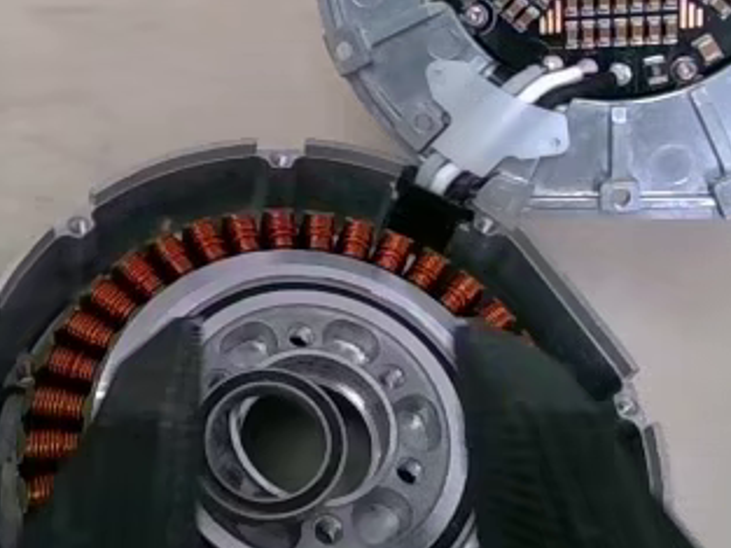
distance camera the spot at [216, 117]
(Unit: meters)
I'd say 0.180m.
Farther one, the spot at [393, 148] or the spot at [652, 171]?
That's the spot at [393, 148].
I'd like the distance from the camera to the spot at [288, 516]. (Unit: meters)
Close to 0.114m.
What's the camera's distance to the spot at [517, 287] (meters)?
About 0.144m.
